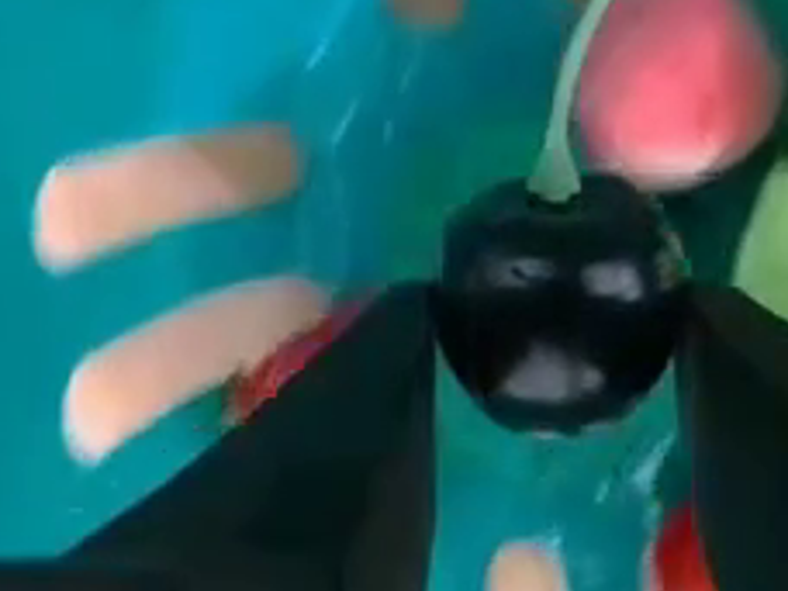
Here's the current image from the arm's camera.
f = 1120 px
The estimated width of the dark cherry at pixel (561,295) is 2.3 centimeters.
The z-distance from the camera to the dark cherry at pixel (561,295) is 9.9 centimeters.
